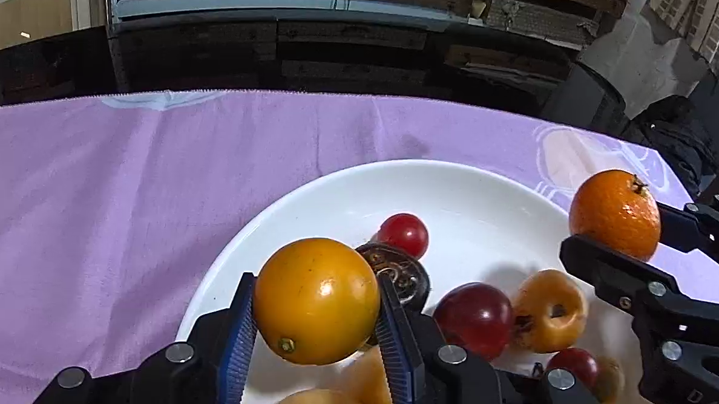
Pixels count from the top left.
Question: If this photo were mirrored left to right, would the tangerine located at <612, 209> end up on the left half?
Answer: Yes

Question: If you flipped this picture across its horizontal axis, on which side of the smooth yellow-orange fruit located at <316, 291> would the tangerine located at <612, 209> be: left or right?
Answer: Right

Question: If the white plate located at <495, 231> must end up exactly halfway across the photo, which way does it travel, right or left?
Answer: Left

